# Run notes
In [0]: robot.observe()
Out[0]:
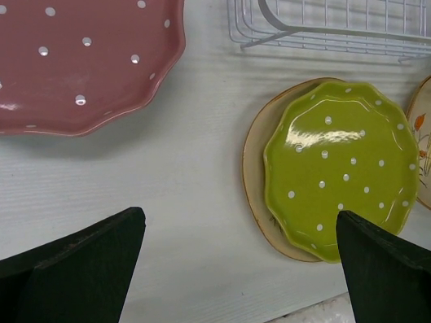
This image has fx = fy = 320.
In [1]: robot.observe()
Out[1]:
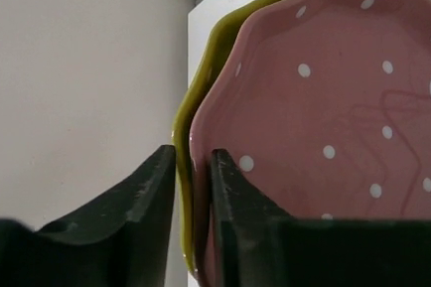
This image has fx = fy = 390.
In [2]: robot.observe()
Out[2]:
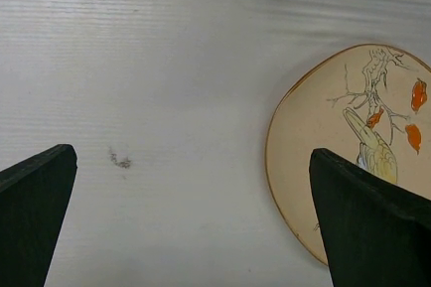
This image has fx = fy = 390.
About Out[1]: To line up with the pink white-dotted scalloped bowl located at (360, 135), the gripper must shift right.
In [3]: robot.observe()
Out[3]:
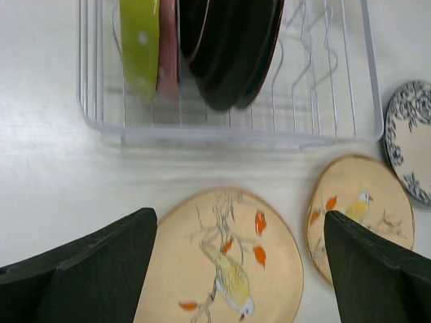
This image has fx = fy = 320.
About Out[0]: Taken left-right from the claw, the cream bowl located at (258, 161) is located 13 mm to the right.
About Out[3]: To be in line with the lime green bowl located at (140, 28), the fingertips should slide 69 mm to the left.
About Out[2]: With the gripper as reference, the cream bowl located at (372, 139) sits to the right.
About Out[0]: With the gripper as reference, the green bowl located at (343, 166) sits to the right.
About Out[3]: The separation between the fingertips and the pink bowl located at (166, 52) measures 146 mm.
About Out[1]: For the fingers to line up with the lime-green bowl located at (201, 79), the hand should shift 3 mm to the right.
